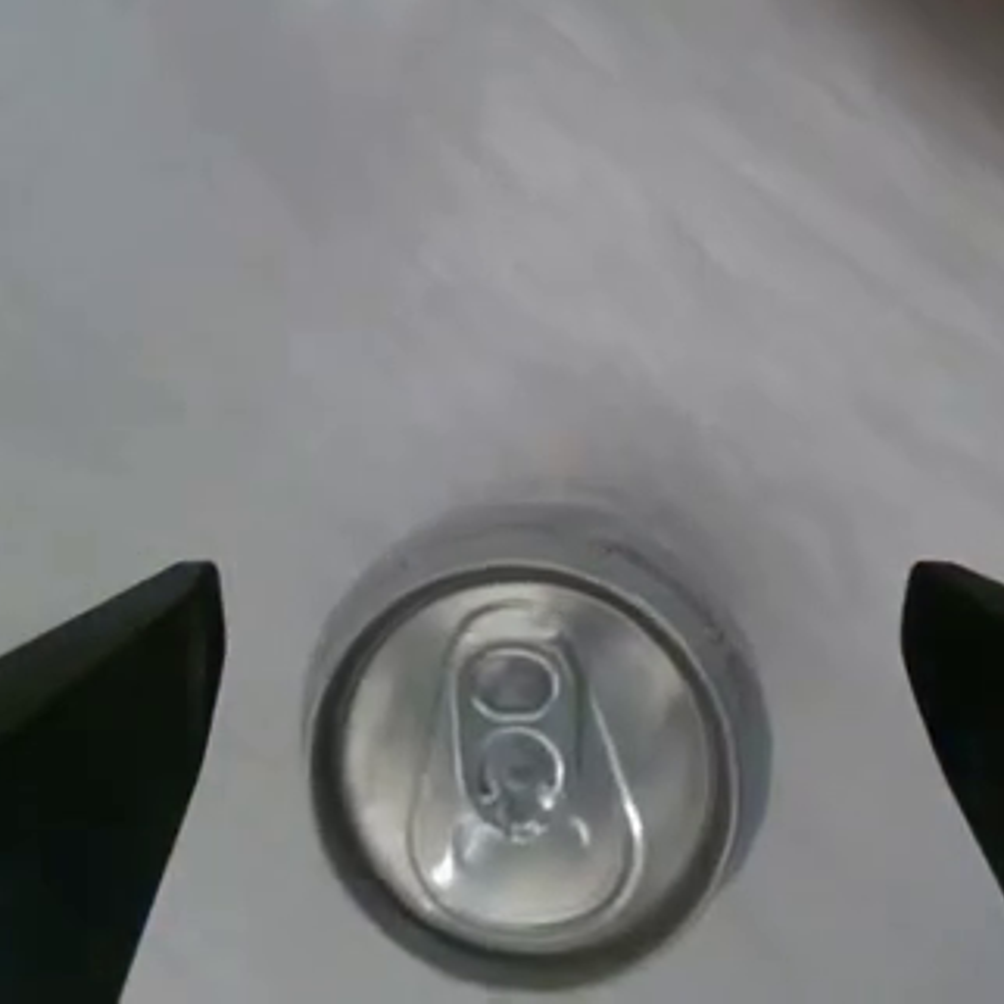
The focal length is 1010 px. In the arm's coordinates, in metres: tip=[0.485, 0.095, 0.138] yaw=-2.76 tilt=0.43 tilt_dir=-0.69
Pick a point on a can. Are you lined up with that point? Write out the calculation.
Can: at (537, 743)
Spot straight below the gripper: (603, 594)
Error right in the image ≈ -0.009 m
Error up in the image ≈ -0.019 m
Image right, in the arm's axes = (cos(yaw), sin(yaw)) = (cos(-2.76), sin(-2.76)) = (-0.928, -0.372)
Image up, in the arm's axes = (-sin(yaw), cos(yaw)) = (0.372, -0.928)
Move = error right × image right + error up × image up = -0.009 × (-0.928, -0.372) + (-0.019) × (0.372, -0.928) = (0.001, 0.021) m
Target = tip + move = (0.485, 0.095) + (0.001, 0.021) = (0.486, 0.116) m
Distance to move = √(0.001² + 0.021²) = 0.021 m
Lined up (within 0.02 m)? 0.021 ≥ 0.02, so no
